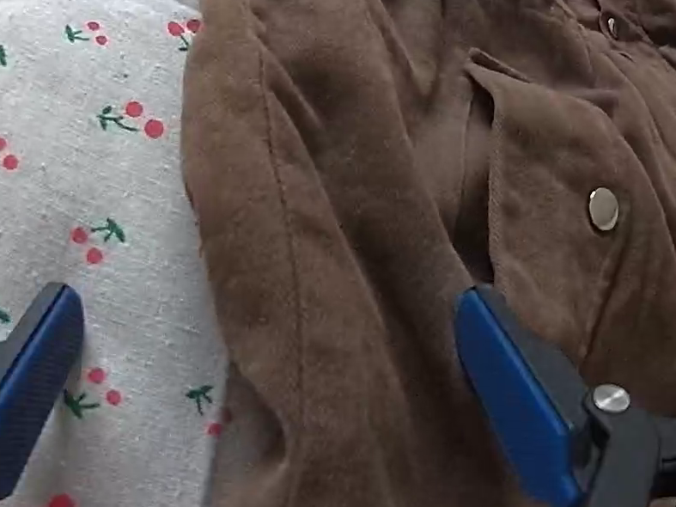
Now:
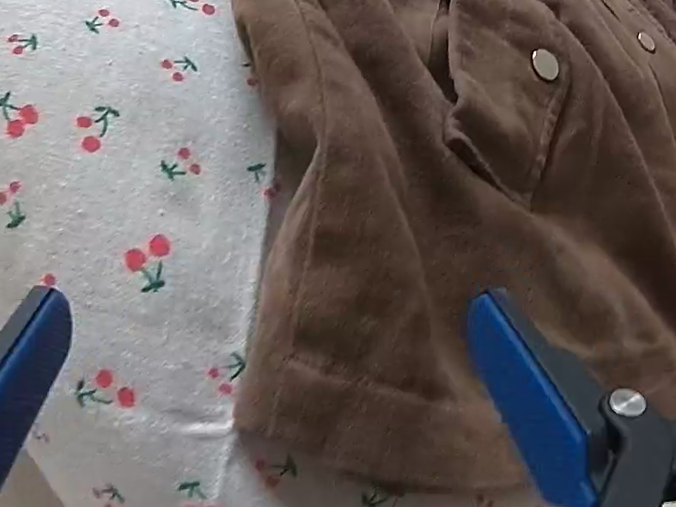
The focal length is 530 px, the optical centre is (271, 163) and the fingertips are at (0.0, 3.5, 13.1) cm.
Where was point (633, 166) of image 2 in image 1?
out of view
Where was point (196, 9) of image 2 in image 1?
[135, 129]
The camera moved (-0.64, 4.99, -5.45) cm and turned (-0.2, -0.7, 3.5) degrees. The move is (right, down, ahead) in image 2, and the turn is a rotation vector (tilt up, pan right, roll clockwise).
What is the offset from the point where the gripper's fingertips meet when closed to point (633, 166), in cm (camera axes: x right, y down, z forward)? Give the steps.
Match in image 1: out of view, so can't triangulate
Depth by eye ≈ 18.7 cm
Right of the camera ≈ 15.4 cm
Down from the camera ≈ 0.1 cm
From the fingertips = (right, down, depth) - fingertips = (15.4, 0.1, 18.7) - (0.0, 3.5, 13.1) = (15.4, -3.4, 5.6) cm
If I closed now, would that point be between the fingertips? no
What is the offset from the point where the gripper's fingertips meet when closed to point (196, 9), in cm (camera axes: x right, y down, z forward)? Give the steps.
Match in image 1: (135, 129)
Lens distortion: small
Without the rotation = (135, 129) rotated by (0.2, 0.7, -3.5) degrees = (140, 135)
Parallax in y = 135 - 9 = 126 px
Pixels from centre = 135 - 163 = -28 px
Depth = (focal length * move down - pixels from centre * move ahead) / parallax = (530 * 4.99 - (-28) * (-5.45)) / 126 = (2644.7 - 152.6) / 126 = 2492.1 / 126 = 19.8 cm
Right of the camera ≈ -2.9 cm
Down from the camera ≈ -6.0 cm
From the fingertips = (right, down, depth) - fingertips = (-2.9, -6.0, 19.8) - (0.0, 3.5, 13.1) = (-2.9, -9.5, 6.7) cm
If I closed now, would that point be between the fingertips? no
